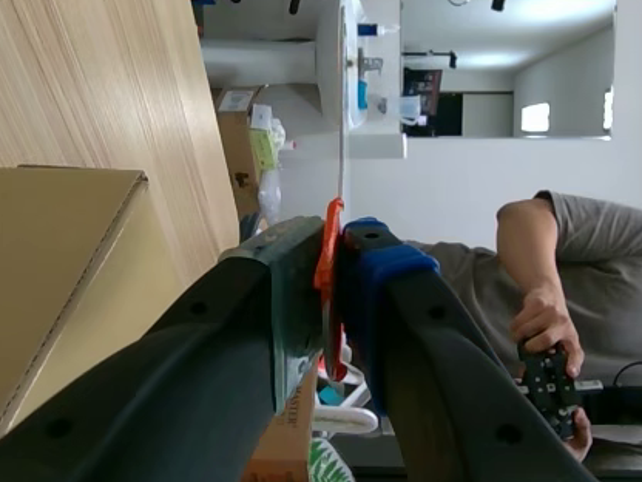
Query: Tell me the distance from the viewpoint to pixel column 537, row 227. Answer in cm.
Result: Around 93.6 cm.
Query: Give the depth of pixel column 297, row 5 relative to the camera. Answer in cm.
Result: Around 224.4 cm.
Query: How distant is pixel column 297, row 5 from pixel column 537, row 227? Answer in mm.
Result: Around 1623 mm.
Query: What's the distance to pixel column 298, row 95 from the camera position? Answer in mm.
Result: Around 2395 mm.
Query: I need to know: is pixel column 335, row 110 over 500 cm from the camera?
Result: No.
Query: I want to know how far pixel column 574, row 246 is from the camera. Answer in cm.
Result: Around 96.5 cm.
